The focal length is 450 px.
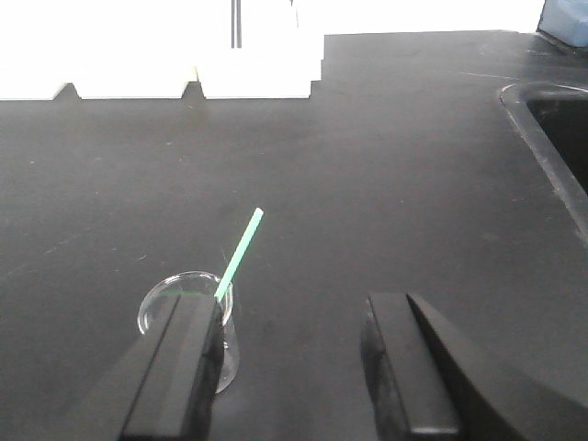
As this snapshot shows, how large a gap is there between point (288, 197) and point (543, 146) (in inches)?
10.16

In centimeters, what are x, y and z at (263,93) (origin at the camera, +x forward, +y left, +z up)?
(54.4, 3.6, 13.6)

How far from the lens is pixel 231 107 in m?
0.54

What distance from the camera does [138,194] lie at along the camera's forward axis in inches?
16.36

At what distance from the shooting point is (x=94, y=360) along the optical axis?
0.29 metres

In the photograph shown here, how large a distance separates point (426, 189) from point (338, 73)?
25.4 cm

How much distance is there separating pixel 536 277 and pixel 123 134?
1.369ft

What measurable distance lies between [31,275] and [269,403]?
21.1cm

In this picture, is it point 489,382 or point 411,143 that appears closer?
point 489,382

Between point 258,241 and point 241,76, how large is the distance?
0.804ft

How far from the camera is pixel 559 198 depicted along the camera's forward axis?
1.269 ft

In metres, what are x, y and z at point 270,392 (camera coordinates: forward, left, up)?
(0.266, 0.013, -0.109)

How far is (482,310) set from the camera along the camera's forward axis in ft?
1.00

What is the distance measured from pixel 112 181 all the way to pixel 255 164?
5.36 inches

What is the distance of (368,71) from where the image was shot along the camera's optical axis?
0.60m

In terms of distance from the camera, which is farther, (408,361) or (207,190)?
(207,190)

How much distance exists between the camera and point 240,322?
304mm

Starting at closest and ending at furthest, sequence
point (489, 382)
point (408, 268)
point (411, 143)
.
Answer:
1. point (489, 382)
2. point (408, 268)
3. point (411, 143)

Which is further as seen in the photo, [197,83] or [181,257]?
[197,83]

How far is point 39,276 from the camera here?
344 millimetres

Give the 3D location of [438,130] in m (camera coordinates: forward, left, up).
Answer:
(0.479, -0.153, 0.081)

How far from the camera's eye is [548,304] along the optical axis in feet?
1.00

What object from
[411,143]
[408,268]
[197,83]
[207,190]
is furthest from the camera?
[197,83]
